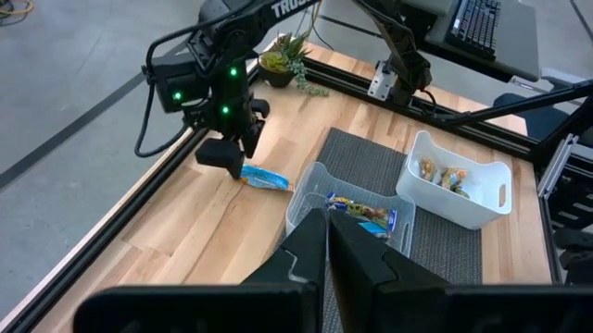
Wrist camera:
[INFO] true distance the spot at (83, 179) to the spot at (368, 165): 147 centimetres.
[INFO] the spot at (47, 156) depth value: 153 centimetres.
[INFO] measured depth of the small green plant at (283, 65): 72 centimetres.
